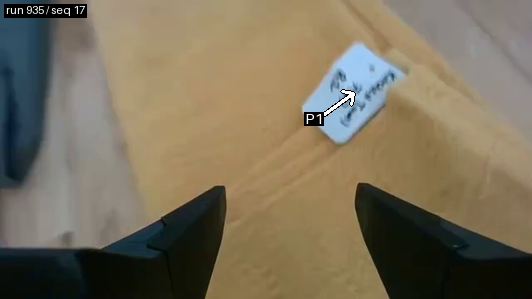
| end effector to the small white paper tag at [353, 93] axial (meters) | 0.057 |
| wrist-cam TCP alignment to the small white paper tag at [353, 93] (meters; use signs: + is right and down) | 0.038, -0.035 |
